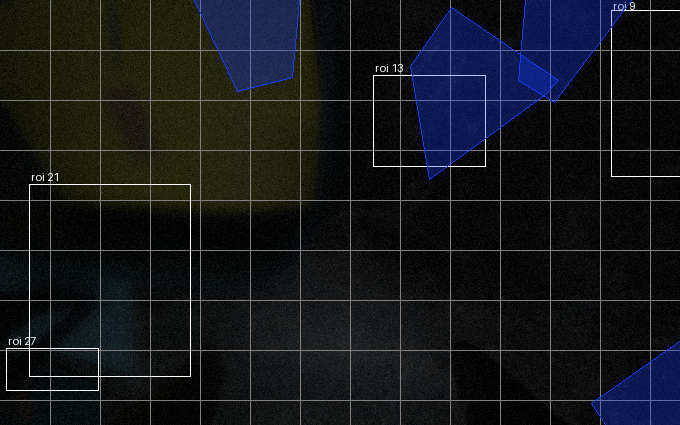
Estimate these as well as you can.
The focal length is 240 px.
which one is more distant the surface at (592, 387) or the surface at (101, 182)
The surface at (101, 182).
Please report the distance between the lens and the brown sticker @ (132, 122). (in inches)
Approximately 5.3 inches.
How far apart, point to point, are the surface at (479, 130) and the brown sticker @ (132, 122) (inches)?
Approximately 7.7 inches.
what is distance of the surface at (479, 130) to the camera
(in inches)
Approximately 5.3 inches.
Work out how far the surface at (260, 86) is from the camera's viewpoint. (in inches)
Approximately 4.5 inches.
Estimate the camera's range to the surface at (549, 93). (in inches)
Approximately 4.9 inches.
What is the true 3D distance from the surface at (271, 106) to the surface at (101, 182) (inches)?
Approximately 5.3 inches.
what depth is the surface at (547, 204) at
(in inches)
Approximately 5.0 inches.
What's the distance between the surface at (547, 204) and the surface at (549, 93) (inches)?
Approximately 2.1 inches.
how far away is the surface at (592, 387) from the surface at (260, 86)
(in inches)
Approximately 8.8 inches.
